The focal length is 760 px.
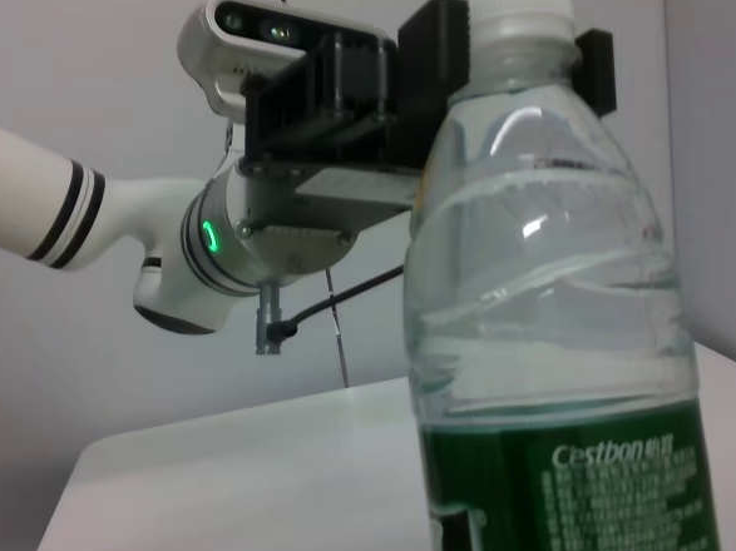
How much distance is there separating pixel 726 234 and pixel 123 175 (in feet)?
1.832

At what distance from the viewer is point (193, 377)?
744 millimetres

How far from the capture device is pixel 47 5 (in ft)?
2.197

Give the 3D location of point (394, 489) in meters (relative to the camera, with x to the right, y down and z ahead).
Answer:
(0.019, 0.154, 0.548)

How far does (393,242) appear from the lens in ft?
2.488

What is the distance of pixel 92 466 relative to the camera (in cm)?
65.8

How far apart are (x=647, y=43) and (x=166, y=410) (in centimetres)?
59.5

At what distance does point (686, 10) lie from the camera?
0.708m

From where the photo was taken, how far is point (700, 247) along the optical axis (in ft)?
2.466

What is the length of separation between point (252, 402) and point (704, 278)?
466 mm

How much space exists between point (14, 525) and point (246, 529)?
34.2cm

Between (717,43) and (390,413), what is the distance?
0.436 meters

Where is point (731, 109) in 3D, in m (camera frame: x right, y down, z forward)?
(0.317, -0.145, 0.662)

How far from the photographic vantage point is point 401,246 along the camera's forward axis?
762 mm

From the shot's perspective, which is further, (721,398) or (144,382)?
(144,382)

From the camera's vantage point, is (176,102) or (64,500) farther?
(176,102)

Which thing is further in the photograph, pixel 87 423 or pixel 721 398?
pixel 87 423

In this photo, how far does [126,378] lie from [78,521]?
184 millimetres

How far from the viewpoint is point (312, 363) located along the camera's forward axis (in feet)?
2.531

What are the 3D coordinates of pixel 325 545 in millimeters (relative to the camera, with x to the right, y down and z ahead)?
(-27, 173, 492)

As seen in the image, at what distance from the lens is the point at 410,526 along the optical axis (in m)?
0.500
